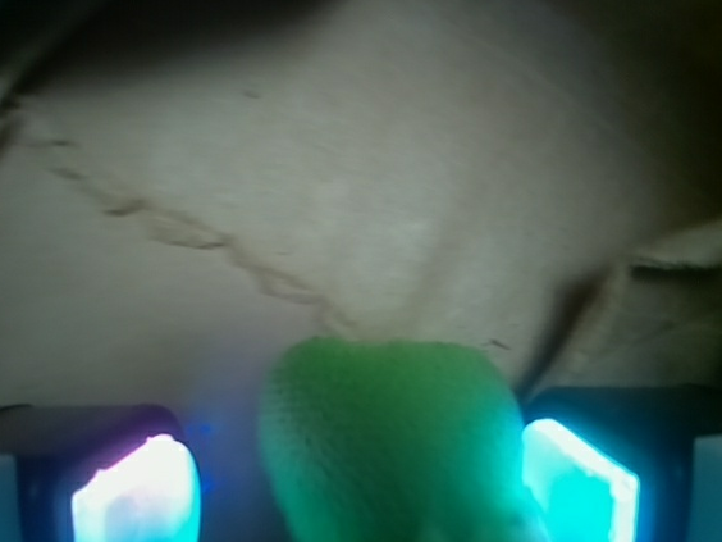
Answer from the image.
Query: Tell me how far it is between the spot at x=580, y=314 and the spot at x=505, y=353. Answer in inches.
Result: 0.7
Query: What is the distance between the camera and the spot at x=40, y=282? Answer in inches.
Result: 2.9
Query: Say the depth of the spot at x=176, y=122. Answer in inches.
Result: 3.1
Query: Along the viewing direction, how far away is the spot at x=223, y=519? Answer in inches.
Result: 2.9
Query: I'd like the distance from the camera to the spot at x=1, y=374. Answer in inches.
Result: 2.7
